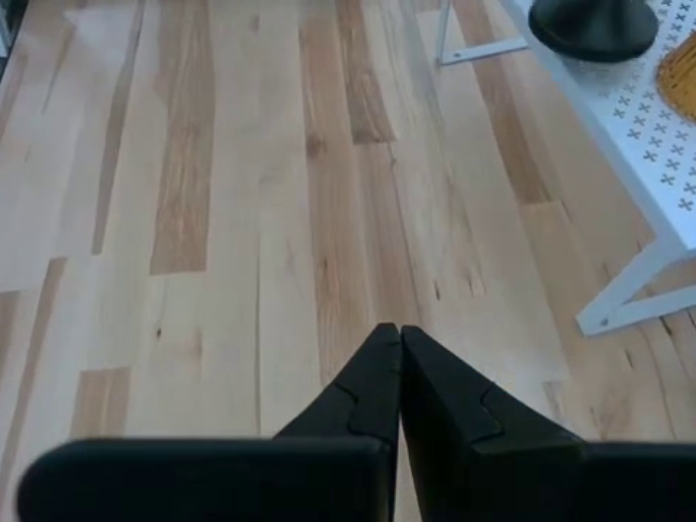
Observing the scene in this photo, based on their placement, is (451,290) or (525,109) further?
(525,109)

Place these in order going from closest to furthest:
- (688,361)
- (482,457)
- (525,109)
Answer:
(482,457)
(688,361)
(525,109)

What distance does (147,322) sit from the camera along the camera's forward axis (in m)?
0.364

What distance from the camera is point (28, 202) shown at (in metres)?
0.426

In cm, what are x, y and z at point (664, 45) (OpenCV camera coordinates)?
(19.4, -13.2, 28.4)

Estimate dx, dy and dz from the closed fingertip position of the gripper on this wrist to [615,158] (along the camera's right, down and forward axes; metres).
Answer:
(0.134, -0.075, 0.144)

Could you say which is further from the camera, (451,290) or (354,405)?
(451,290)

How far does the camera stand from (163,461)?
34 millimetres

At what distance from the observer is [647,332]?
339mm

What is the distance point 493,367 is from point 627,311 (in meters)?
0.111

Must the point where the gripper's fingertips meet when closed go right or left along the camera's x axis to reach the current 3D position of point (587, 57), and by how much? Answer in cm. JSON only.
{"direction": "right", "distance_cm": 12.2}

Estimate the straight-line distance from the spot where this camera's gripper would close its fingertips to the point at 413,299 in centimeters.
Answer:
25.6

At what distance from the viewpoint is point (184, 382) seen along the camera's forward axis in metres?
0.340

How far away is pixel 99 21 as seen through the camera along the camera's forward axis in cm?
54.7

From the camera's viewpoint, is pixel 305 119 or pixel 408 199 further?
pixel 305 119

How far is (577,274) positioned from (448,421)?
0.344 metres

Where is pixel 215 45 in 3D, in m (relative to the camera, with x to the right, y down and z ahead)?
(-0.145, -0.236, 0.516)

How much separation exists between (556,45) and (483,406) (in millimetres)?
266

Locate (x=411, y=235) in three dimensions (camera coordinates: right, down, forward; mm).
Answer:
(52, -21, 388)

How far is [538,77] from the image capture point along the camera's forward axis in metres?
0.469

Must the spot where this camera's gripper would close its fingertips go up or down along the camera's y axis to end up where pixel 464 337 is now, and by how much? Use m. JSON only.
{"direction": "down", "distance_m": 0.037}

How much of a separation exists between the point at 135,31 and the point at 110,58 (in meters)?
0.049

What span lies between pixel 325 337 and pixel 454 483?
0.956 feet

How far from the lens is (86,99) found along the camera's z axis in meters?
0.486

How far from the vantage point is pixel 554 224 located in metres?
0.386

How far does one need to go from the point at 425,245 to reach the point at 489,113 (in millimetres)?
161

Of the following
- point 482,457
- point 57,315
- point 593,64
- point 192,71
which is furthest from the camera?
point 192,71
